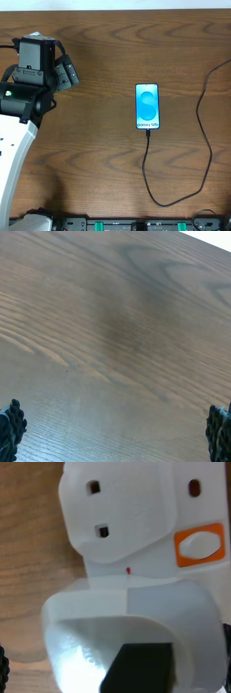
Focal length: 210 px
is the strip at pixel (206, 500) on the gripper's right side
Reply YES or NO. YES
alignment move for the adapter at pixel (129, 622) (cm)? Just 0.9 cm right and 3.0 cm up.
What's the distance from the claw tips to the orange switch at pixel (200, 544) (cm)? The gap is 6.4 cm.
I need the approach-axis distance from the fingertips to the strip at pixel (206, 500). Measure in cm. 1.5 cm more.
In the wrist-mounted camera's frame, is an up or a down shift needed to point at the strip at pixel (206, 500)? Direction: up.
